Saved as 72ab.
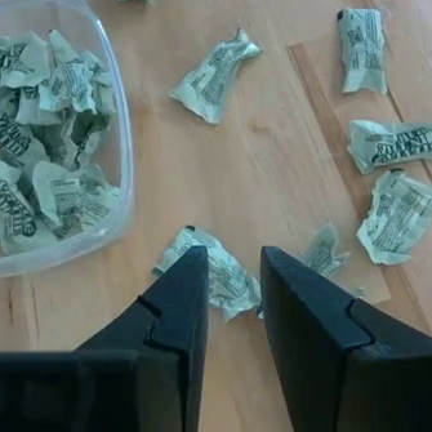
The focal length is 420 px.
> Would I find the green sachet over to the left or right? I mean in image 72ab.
right
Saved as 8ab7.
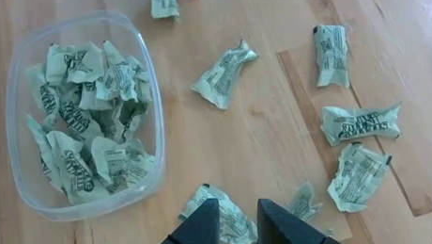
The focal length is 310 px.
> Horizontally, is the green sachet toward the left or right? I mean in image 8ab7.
right
